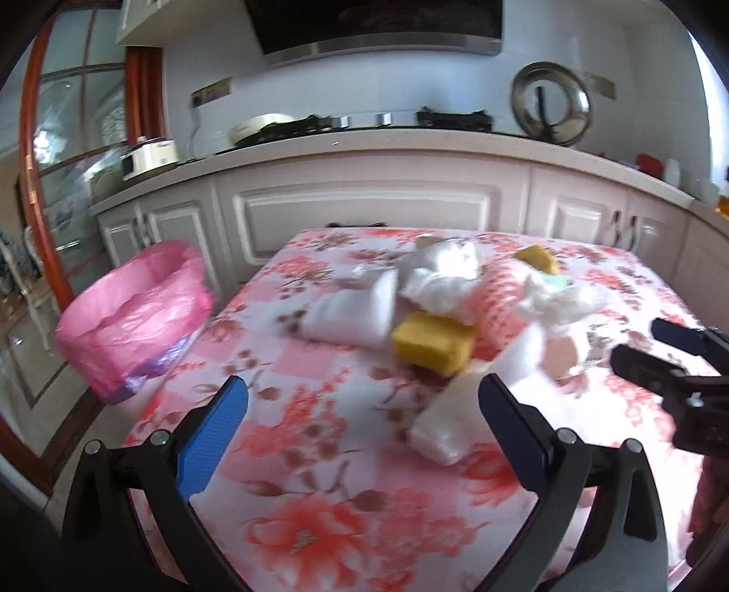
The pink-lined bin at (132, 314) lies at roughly 21.0 cm from the camera.
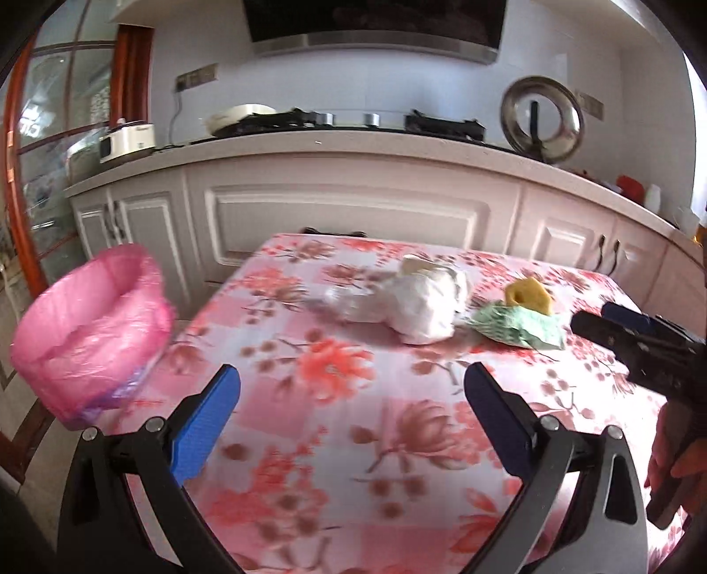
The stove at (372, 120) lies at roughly 48.8 cm from the camera.
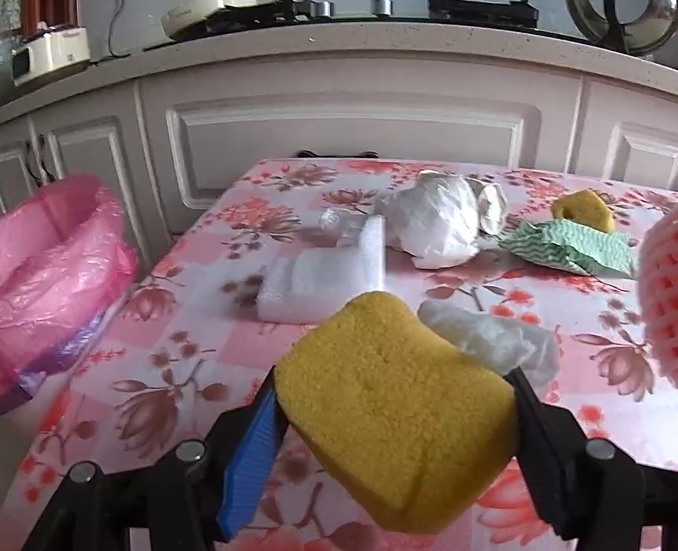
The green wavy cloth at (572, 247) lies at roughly 28.3 cm from the camera.
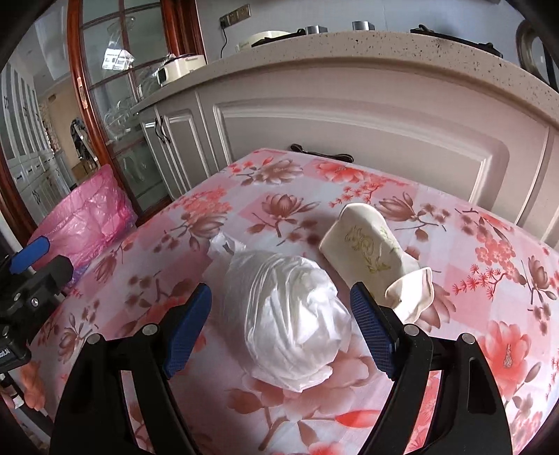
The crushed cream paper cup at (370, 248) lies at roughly 13.6 cm from the camera.
